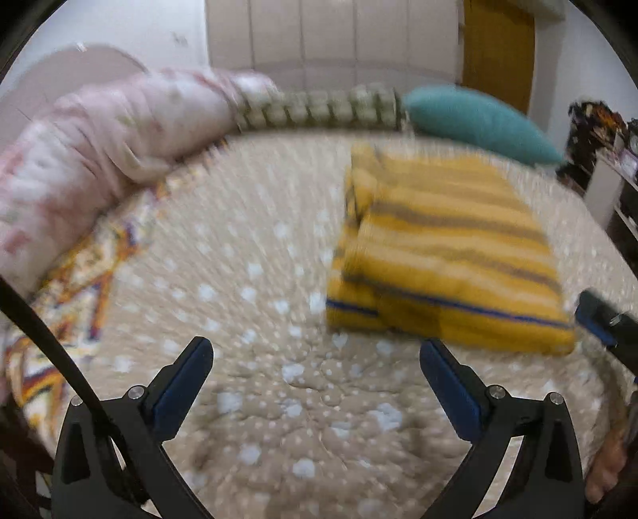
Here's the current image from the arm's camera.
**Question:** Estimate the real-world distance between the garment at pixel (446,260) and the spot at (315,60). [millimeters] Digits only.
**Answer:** 2149

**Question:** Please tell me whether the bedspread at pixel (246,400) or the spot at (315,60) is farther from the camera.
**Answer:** spot at (315,60)

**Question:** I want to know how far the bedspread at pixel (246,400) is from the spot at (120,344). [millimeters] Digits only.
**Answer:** 122

